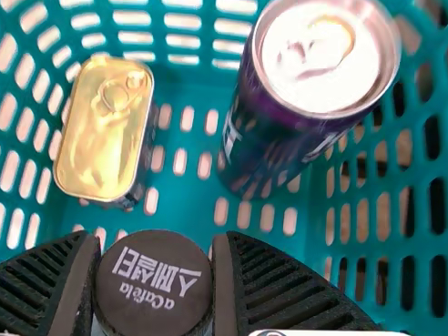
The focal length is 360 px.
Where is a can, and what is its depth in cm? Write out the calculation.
Location: (320, 64)
Edges: (247, 39), (343, 135)
Apparent size = √((343 - 247)² + (135 - 39)²) = 136 px
Actual size ≈ 5.4 cm
Depth = focal length · actual size / apparent size = 360 · 5.4 / 136 = 14.3 cm
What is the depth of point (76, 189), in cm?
23.4
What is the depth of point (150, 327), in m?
0.103
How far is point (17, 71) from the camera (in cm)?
21.6
